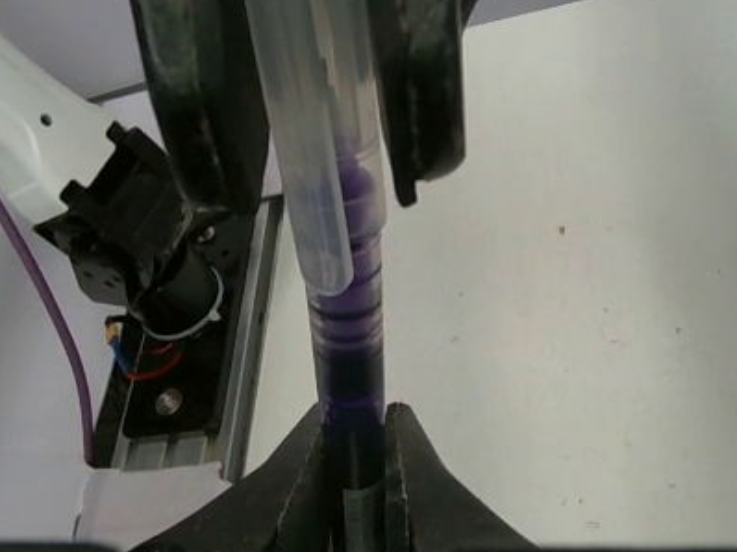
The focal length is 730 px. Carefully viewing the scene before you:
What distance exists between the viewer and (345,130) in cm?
8.2

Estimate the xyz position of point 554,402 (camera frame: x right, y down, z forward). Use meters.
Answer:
(0.106, 0.073, 0.406)

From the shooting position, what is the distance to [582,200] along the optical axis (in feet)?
1.61

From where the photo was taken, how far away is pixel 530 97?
573 mm

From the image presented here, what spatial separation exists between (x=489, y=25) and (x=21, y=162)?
420 mm

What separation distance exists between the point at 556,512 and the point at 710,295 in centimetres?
15.9

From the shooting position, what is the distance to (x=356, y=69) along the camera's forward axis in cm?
7.8

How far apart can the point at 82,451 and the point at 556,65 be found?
1.510ft

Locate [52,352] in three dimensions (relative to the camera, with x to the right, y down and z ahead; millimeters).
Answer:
(-248, 61, 574)

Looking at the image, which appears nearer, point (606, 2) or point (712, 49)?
point (712, 49)

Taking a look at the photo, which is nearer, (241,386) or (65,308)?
(241,386)

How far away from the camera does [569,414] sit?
0.40 meters

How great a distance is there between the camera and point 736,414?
1.207ft

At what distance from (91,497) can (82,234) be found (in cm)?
17.9

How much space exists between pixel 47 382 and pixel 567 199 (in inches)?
16.07

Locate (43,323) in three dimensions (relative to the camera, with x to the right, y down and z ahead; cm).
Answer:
(-26.5, 3.9, 59.8)

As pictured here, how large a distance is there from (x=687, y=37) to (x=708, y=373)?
11.63 inches

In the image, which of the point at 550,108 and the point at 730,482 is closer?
the point at 730,482

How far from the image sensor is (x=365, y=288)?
9.6 cm

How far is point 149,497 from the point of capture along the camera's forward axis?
17.87 inches

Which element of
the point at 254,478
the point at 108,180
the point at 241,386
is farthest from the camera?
the point at 241,386

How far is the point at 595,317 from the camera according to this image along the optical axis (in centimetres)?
43.2

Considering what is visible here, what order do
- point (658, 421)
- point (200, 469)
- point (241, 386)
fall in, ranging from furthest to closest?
point (241, 386) → point (200, 469) → point (658, 421)
